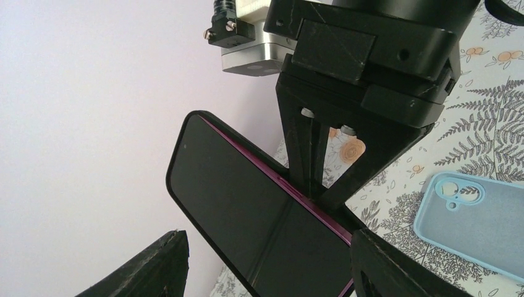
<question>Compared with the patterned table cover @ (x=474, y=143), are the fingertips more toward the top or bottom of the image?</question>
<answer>The fingertips are nearer the bottom of the image than the patterned table cover @ (x=474, y=143).</answer>
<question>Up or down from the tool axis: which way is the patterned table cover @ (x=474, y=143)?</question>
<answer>To aim directly at the patterned table cover @ (x=474, y=143), the end effector must shift, in its own frame, down.</answer>
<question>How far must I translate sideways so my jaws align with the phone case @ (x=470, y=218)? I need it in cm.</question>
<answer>Roughly 19.2 cm to the right for the phone case @ (x=470, y=218).</answer>
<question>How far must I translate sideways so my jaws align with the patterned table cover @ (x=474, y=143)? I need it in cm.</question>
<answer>Roughly 21.7 cm to the right for the patterned table cover @ (x=474, y=143).</answer>
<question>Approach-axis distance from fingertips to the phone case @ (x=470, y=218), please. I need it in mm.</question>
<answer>129 mm ahead.</answer>
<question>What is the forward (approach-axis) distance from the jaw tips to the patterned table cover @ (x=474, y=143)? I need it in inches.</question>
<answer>It's 7.3 in.</answer>
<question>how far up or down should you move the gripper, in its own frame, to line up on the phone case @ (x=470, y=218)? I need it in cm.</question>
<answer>The TCP, moving up or down in the gripper's frame to center on the phone case @ (x=470, y=218), needs to go 9.4 cm down.</answer>
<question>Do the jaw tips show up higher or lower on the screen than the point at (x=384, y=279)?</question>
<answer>The jaw tips are higher in the shot.</answer>
